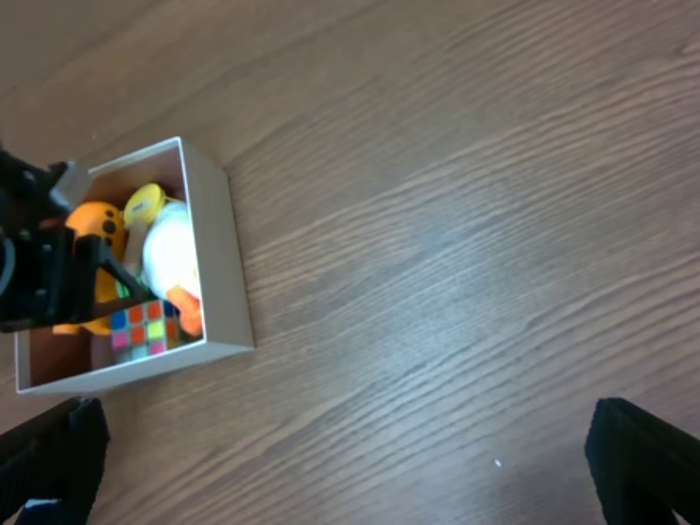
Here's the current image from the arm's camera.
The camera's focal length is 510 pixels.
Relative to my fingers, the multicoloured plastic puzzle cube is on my left.
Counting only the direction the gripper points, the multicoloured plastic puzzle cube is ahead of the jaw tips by 30.9 cm.
